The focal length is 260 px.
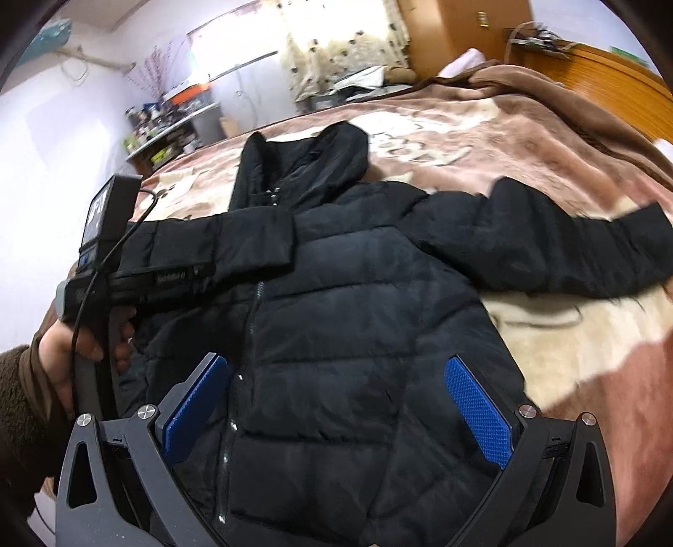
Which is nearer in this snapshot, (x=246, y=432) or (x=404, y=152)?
(x=246, y=432)

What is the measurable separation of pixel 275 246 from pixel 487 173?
38.6 cm

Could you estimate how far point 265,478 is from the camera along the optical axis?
155 mm

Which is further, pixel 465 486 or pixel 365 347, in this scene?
pixel 365 347

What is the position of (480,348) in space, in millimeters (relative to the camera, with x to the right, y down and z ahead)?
(120, 53, 189)

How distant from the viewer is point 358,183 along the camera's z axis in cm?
38.7

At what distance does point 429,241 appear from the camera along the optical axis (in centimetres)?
26.8

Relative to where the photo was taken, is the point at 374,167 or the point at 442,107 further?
the point at 442,107

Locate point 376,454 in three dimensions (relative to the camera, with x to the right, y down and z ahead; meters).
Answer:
(0.029, 0.120, 0.155)

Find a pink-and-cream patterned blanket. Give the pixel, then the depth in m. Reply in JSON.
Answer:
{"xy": [526, 139], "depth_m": 0.396}

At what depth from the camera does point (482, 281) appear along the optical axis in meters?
0.236

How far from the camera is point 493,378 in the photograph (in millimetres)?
166

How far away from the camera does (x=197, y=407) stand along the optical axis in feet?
0.265

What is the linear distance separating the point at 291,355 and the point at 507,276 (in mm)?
224

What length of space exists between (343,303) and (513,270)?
0.576 ft

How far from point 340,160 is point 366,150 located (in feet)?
0.162

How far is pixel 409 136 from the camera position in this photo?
57.4 centimetres

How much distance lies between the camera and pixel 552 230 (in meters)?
0.208
